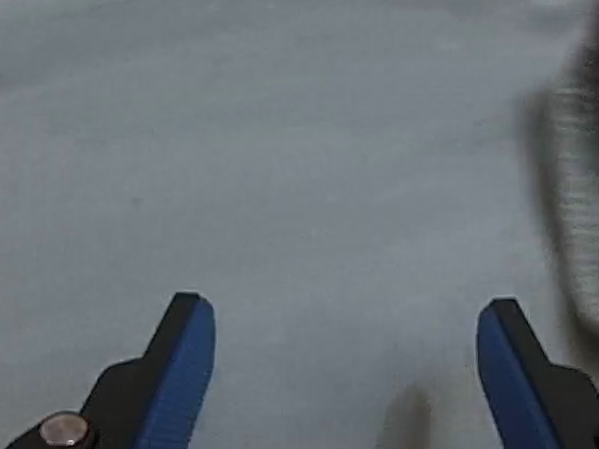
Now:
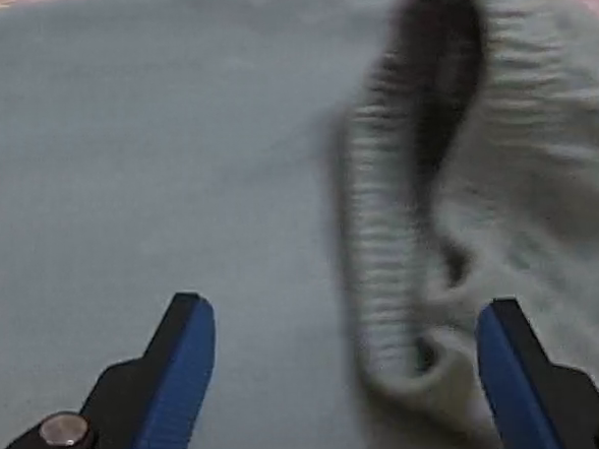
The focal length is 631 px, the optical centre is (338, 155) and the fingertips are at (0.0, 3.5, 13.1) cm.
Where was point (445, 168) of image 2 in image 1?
out of view
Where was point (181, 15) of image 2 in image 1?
out of view
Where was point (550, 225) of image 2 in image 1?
out of view
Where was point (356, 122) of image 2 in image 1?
[559, 101]
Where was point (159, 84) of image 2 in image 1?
[379, 56]
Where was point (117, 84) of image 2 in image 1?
[342, 53]
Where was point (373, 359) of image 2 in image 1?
[586, 303]
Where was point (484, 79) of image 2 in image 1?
out of view
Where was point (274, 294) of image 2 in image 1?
[492, 247]
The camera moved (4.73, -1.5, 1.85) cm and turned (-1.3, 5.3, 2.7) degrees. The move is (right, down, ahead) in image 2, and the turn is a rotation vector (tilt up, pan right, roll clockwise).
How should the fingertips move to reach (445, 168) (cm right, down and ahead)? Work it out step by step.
Match in image 1: out of view, so can't triangulate
Depth: about 17.2 cm
Right of the camera = (x - centre x) * depth / focal length = (445 - 338) * 17.2 / 631 = 2.9 cm
Down from the camera = (y - centre y) * depth / focal length = (168 - 155) * 17.2 / 631 = 0.4 cm
From the fingertips = (right, down, depth) - fingertips = (2.9, 0.4, 17.2) - (0.0, 3.5, 13.1) = (2.9, -3.1, 4.1) cm
Between the fingers? no
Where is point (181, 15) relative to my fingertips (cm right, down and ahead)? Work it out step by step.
Match in image 1: out of view, so can't triangulate
Depth: about 19.5 cm
Right of the camera: about -5.0 cm
Down from the camera: about -4.5 cm
From the fingertips = (right, down, depth) - fingertips = (-5.0, -4.5, 19.5) - (0.0, 3.5, 13.1) = (-5.0, -8.0, 6.4) cm
Between the fingers? no
